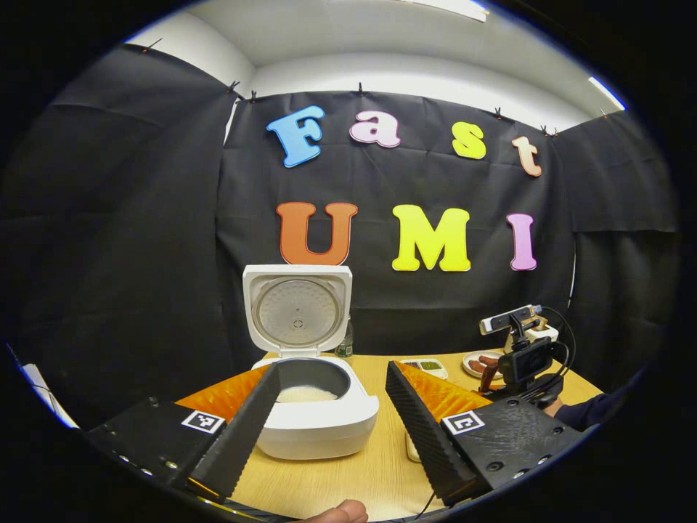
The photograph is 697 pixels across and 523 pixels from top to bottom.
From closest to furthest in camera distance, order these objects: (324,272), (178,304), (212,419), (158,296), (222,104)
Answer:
1. (212,419)
2. (324,272)
3. (158,296)
4. (178,304)
5. (222,104)

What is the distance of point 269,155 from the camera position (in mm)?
818

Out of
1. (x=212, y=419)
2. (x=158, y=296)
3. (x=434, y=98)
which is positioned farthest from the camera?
(x=434, y=98)

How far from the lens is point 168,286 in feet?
1.875

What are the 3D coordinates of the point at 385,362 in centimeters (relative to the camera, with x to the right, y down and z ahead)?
(12.7, 38.1, 70.2)

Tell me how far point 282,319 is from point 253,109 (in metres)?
1.055

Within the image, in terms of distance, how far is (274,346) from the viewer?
1.537 feet

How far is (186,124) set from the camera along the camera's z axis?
55.0cm

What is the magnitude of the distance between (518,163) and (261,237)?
3.899 ft

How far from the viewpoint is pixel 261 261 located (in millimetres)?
811

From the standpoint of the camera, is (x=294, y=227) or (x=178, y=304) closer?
(x=178, y=304)

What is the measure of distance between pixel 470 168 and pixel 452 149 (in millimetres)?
121

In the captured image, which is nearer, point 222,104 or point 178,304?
point 178,304

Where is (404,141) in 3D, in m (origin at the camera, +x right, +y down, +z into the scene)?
(0.233, -0.559, 0.814)

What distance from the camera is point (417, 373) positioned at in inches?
4.76

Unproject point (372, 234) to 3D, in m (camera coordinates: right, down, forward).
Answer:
(0.085, -0.112, 0.828)

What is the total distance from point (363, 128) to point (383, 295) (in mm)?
761

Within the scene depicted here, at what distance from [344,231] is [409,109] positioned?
2.316 ft

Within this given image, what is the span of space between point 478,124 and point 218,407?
125.8cm

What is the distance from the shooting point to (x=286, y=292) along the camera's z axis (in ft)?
1.452

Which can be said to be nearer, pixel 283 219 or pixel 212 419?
pixel 212 419

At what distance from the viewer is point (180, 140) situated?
0.548 m

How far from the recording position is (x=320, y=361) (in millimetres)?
471
